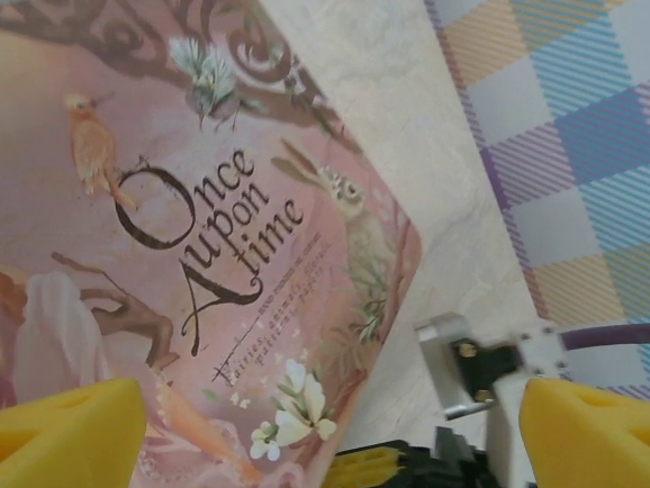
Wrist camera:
Prompt: Is the spot at 361,61 more remote from the camera than the spot at 615,71?
Response: Nope

Prompt: I need to know if the spot at 20,455 is closer than 3.5 centimetres to the camera.
Response: Nope

Prompt: Does the spot at 635,235 or the spot at 205,108 sit farther from the camera?
Response: The spot at 635,235

Prompt: Depth of the spot at 499,168 from the viewer?
Response: 59.7 centimetres

Prompt: the depth at the spot at 136,241?
Response: 13.2 centimetres

